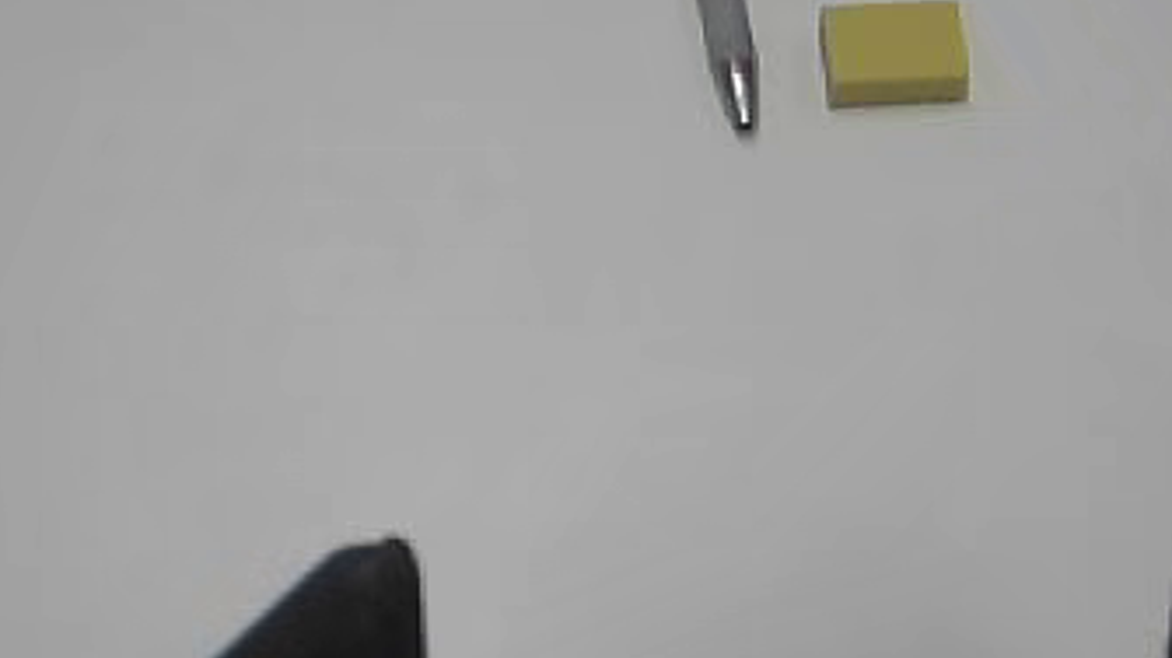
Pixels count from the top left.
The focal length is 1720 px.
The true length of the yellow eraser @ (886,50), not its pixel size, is 3.2 cm.
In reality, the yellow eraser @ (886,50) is 2.3 cm wide.
